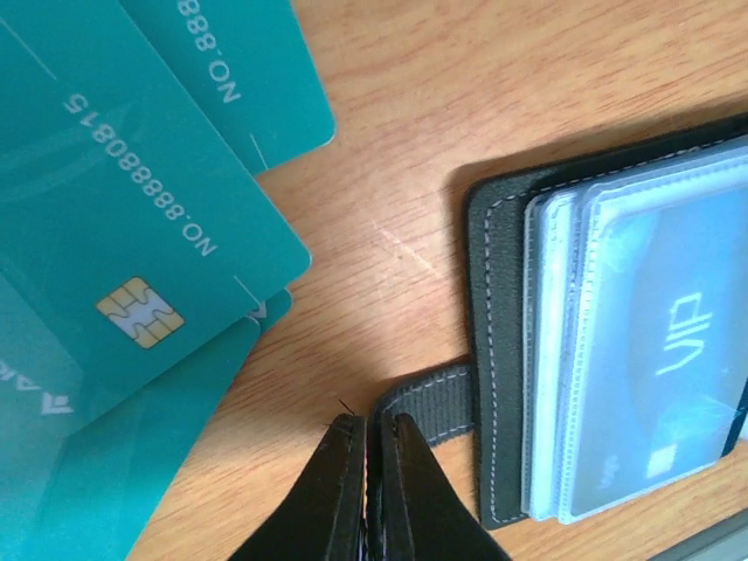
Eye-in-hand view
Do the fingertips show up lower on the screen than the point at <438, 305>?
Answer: yes
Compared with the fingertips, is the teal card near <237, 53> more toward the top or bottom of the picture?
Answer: top
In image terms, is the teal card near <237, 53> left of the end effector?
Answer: yes
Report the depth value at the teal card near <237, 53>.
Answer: ~6.3 cm
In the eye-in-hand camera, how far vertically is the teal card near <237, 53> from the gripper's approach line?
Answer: up 7.2 cm
